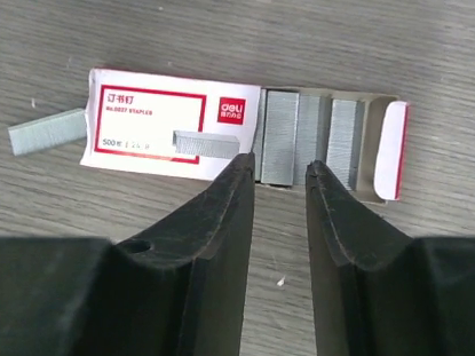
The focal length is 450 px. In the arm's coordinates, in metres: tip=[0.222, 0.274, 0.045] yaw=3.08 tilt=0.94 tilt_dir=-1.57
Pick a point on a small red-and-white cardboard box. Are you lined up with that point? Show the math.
Small red-and-white cardboard box: pixel (136, 110)
Spot straight below the gripper: (284, 167)
Error right in the picture ≈ -0.056 m
Error up in the picture ≈ 0.022 m
Picture right, in the arm's axes = (cos(yaw), sin(yaw)) = (cos(3.08), sin(3.08)) = (-0.998, 0.062)
Picture up, in the arm's axes = (-sin(yaw), cos(yaw)) = (-0.062, -0.998)
Move = error right * picture right + error up * picture up = -0.056 * (-0.998, 0.062) + 0.022 * (-0.062, -0.998) = (0.055, -0.025) m
Goal = tip + move = (0.222, 0.274) + (0.055, -0.025) = (0.277, 0.249) m
Distance to move = sqrt(0.055^2 + (-0.025)^2) = 0.060 m
Lined up (within 0.02 m)? 0.060 >= 0.02, so no
